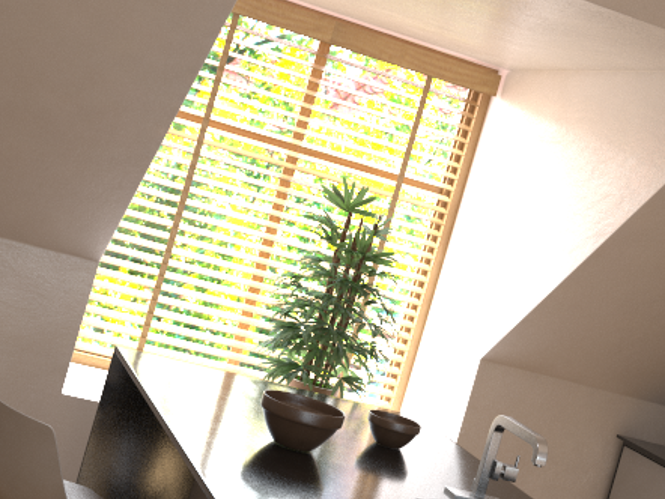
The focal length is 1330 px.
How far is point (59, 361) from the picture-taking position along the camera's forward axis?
451cm

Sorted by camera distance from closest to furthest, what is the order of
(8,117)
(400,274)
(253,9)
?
(8,117) < (253,9) < (400,274)

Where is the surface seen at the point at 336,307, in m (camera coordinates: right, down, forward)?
(0.01, 0.21, 4.92)

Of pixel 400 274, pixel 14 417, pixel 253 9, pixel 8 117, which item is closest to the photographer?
pixel 14 417

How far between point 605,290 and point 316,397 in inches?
44.9

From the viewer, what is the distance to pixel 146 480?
4.02 meters

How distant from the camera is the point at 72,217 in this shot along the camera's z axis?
430cm

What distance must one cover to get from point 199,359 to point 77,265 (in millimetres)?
907

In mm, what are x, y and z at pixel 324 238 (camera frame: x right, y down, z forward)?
(-30, -43, 4898)

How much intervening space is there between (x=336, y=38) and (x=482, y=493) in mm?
2436

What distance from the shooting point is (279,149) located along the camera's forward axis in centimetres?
522

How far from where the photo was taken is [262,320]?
5399 millimetres

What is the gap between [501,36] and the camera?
4.50 metres

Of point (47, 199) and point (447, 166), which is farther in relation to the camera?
point (447, 166)

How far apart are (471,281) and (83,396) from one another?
61.6 inches

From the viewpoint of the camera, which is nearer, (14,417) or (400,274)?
(14,417)

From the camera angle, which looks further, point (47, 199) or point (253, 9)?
point (253, 9)

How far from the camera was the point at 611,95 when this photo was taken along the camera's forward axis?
451 cm

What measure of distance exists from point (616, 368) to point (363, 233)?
108 cm

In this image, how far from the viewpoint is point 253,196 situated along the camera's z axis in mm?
5190

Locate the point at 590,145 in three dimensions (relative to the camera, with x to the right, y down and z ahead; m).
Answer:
(0.89, -0.36, 4.56)

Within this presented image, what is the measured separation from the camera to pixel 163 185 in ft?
16.6

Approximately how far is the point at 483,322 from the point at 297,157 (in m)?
0.97
